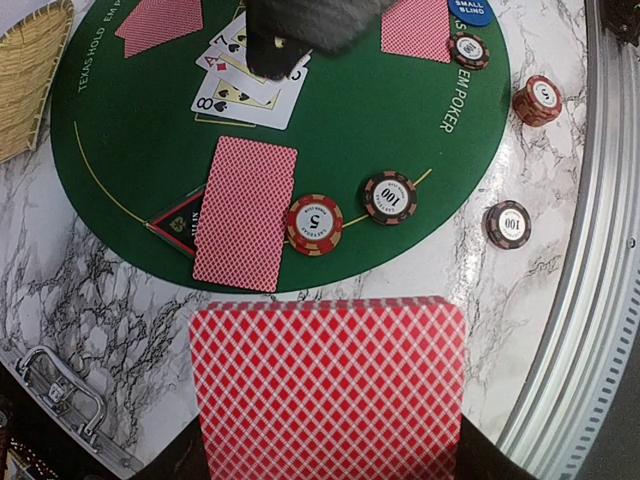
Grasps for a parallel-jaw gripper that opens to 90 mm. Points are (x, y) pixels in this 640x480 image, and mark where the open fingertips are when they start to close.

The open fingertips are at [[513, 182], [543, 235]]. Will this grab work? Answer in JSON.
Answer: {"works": false, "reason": "slips"}

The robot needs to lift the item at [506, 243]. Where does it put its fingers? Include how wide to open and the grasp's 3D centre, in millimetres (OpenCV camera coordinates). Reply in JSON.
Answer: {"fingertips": [[497, 189], [515, 261]], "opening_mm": 61, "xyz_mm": [149, -17, 250]}

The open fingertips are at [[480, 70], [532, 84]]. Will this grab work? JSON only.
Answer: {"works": false, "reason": "finger_hits_object"}

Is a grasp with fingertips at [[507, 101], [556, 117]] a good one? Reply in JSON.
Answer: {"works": true}

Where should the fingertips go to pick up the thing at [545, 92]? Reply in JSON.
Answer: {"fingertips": [[511, 79], [553, 133]]}

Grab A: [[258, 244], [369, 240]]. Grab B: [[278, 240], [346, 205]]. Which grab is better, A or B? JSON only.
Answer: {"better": "B", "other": "blocked"}

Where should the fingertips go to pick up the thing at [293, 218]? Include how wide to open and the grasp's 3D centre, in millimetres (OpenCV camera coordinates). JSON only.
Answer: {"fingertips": [[272, 239], [355, 215]], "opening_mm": 64, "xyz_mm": [-9, -15, 249]}

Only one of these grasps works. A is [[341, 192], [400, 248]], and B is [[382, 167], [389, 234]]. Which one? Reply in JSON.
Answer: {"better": "B", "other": "slips"}

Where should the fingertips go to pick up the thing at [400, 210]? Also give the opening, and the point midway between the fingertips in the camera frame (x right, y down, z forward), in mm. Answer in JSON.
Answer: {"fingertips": [[357, 174], [417, 228]], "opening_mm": 61, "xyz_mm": [47, -34, 251]}

